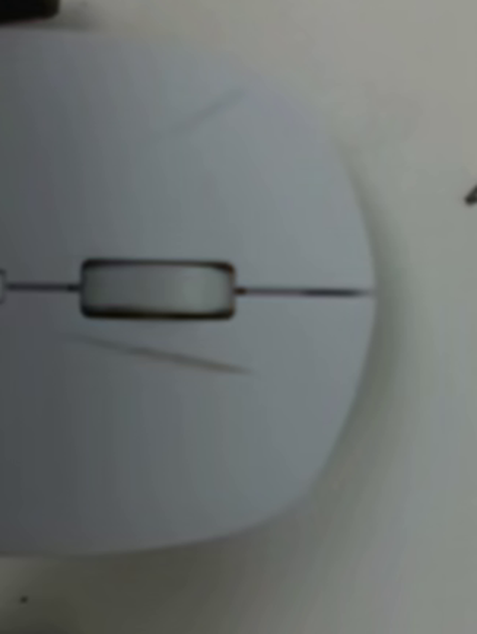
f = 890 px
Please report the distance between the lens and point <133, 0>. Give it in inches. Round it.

Seen from the camera, point <133, 0> lies at a depth of 5 inches.

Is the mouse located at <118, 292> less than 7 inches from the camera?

yes

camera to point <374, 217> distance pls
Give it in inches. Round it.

The estimated depth of point <374, 217> from the camera is 5 inches.

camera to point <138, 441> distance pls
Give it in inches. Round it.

The estimated depth of point <138, 441> from the camera is 4 inches.

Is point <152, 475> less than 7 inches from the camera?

yes

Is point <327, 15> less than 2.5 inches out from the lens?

no

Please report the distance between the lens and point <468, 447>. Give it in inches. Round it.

The camera is separated from point <468, 447> by 4 inches.

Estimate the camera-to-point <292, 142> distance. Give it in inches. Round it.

Point <292, 142> has a depth from the camera of 4 inches.

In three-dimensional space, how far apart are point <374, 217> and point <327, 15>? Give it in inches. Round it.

The segment joining point <374, 217> and point <327, 15> has a length of 1 inch.

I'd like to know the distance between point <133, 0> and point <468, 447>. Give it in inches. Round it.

A string stretched from point <133, 0> to point <468, 447> would measure 3 inches.

